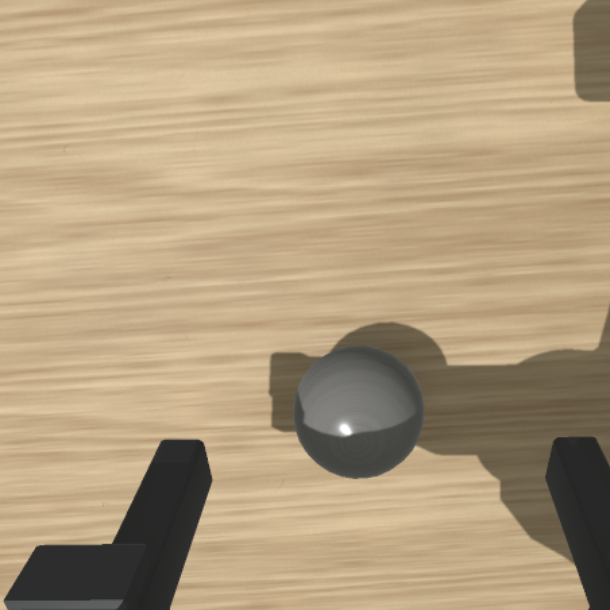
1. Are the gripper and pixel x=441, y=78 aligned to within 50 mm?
No
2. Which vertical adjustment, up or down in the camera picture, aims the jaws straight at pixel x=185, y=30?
up
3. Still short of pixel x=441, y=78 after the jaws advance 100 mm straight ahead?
No
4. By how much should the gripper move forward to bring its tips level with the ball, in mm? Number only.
11
